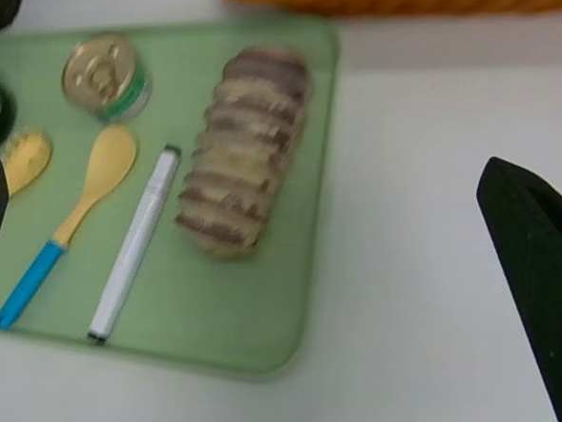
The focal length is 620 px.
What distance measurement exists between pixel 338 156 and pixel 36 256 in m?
0.234

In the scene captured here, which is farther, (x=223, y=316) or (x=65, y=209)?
(x=65, y=209)

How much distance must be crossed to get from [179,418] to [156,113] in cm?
22.7

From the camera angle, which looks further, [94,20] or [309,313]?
[94,20]

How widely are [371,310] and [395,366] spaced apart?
0.036 metres

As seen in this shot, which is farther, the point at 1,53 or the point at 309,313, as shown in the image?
the point at 1,53

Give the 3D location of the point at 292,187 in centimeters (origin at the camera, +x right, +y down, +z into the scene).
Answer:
(0.6, -1.6, 43.8)

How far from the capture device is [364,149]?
1.454 ft

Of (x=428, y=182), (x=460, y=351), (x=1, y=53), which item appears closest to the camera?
(x=460, y=351)

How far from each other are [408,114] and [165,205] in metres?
0.183

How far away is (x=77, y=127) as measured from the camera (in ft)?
1.598

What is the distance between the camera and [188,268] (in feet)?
1.414

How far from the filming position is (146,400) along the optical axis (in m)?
0.407

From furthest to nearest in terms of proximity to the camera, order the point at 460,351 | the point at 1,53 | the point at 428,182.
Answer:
the point at 1,53 > the point at 428,182 > the point at 460,351

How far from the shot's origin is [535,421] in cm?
36.7

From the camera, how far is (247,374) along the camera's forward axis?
401 millimetres

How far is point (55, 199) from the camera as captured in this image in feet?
1.540

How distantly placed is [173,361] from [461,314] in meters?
0.184

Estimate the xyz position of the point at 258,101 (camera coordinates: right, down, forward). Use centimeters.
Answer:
(-1.6, -7.0, 40.3)

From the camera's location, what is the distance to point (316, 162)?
0.440m

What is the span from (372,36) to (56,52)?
26.3cm

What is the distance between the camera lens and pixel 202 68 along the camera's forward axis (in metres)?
0.481

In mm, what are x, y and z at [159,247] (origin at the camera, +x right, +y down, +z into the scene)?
(-88, 26, 440)
